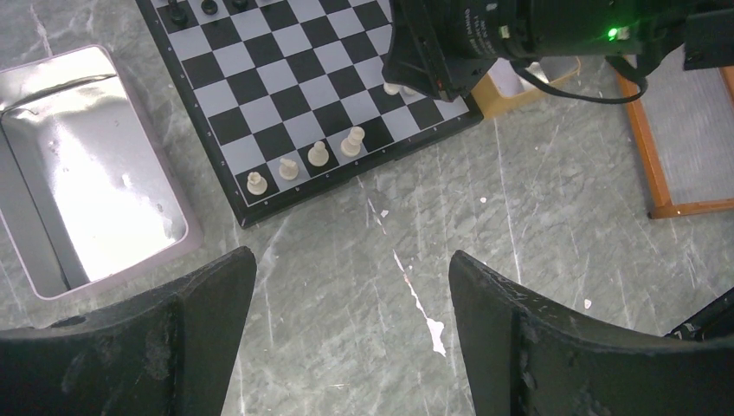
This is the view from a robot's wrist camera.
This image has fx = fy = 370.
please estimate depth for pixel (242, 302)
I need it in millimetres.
Roughly 134 mm.
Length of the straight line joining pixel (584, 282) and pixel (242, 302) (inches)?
Roughly 15.7 in.
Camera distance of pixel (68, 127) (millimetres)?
Roughly 344 mm.
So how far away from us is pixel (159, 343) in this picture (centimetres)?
Roughly 8.0 cm.
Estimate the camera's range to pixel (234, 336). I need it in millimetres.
Roughly 125 mm.
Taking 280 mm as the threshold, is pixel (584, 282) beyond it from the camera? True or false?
True.
